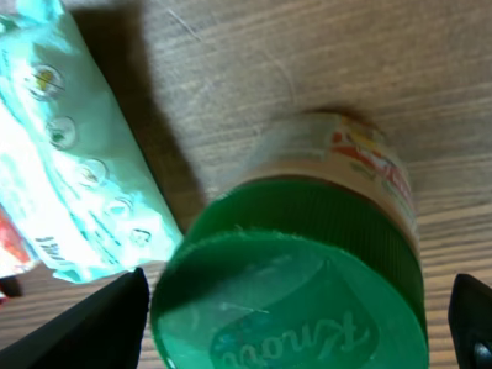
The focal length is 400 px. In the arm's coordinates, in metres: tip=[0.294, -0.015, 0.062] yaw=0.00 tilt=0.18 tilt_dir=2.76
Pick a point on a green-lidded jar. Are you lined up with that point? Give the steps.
Green-lidded jar: pixel (370, 173)
Where the gripper would land: (297, 292)
Gap right in the picture ≈ 0.015 m
Gap up in the picture ≈ 0.019 m
Picture right, in the arm's axes = (cos(yaw), sin(yaw)) = (cos(0.00), sin(0.00)) = (1.000, 0.000)
Picture up, in the arm's axes = (-sin(yaw), cos(yaw)) = (0.000, 1.000)
Move = gap right · picture right + gap up · picture up = 0.015 · (1.000, 0.000) + 0.019 · (0.000, 1.000) = (0.015, 0.019) m
Target = tip + move = (0.294, -0.015) + (0.015, 0.019) = (0.309, 0.004) m
Length of the move = √(0.015² + 0.019²) = 0.024 m
Lined up (within 0.02 m)? 0.024 ≥ 0.02, so no
